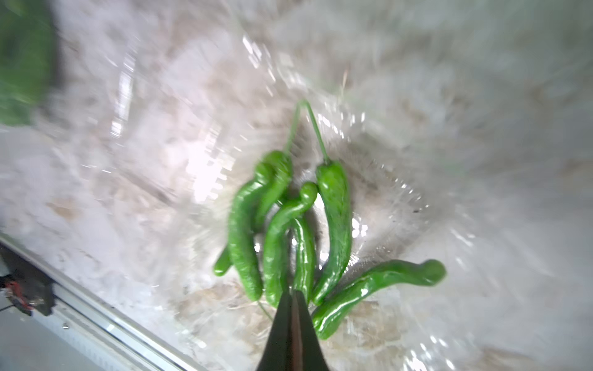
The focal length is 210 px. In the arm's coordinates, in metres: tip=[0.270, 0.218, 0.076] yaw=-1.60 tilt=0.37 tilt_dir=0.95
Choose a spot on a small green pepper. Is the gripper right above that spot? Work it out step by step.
Small green pepper: pixel (293, 209)
Going straight down, the gripper lands at: (315, 247)
Gap right in the picture ≈ -0.013 m
Gap up in the picture ≈ 0.028 m
Picture right, in the arm's axes = (cos(yaw), sin(yaw)) = (cos(-1.60), sin(-1.60)) = (-0.029, -1.000)
Picture up, in the arm's axes = (-sin(yaw), cos(yaw)) = (1.000, -0.029)
Move = gap right · picture right + gap up · picture up = -0.013 · (-0.029, -1.000) + 0.028 · (1.000, -0.029) = (0.028, 0.012) m
Goal = tip + move = (0.270, 0.218) + (0.028, 0.012) = (0.298, 0.230) m
Distance to move = √(0.028² + 0.012²) = 0.030 m
Lined up (within 0.02 m)? 0.030 ≥ 0.02, so no
